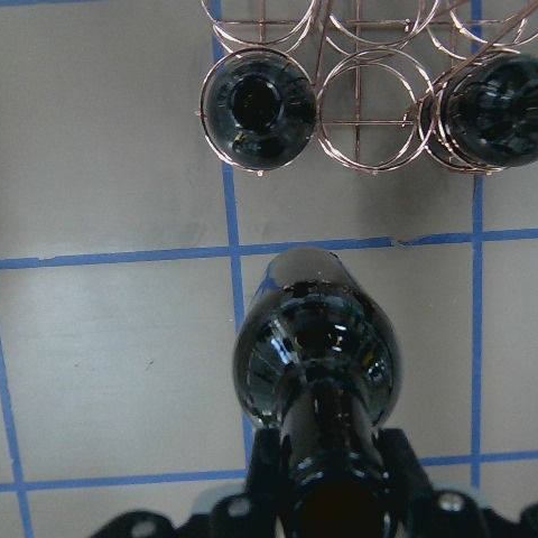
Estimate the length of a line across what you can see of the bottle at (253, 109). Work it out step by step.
Physical size ≈ 7.5 cm
Opposite edges: (202, 109), (315, 109)
Size in pixels = 315 − 202 = 113 px
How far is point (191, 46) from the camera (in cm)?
47.1
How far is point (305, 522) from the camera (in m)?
0.12
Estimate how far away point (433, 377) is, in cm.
53.2
